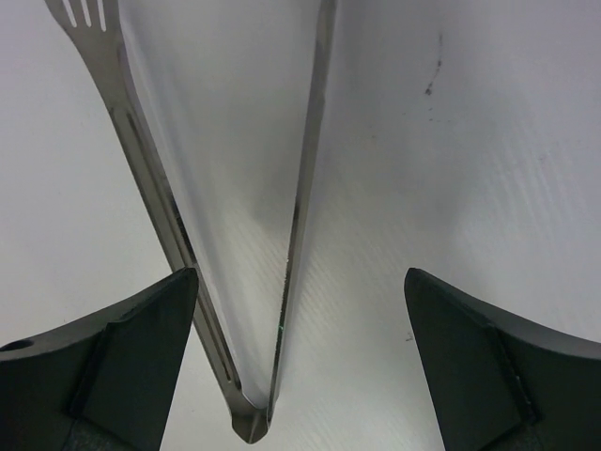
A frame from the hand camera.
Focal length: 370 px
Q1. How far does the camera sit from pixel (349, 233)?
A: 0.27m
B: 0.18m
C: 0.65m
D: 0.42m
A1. B

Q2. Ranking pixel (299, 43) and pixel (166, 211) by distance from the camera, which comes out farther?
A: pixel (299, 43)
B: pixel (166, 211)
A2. B

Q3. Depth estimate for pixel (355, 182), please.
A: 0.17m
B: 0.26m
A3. A

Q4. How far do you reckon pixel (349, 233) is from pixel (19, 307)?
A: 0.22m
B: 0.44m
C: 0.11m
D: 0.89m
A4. A

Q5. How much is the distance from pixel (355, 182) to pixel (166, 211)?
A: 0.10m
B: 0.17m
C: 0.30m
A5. A

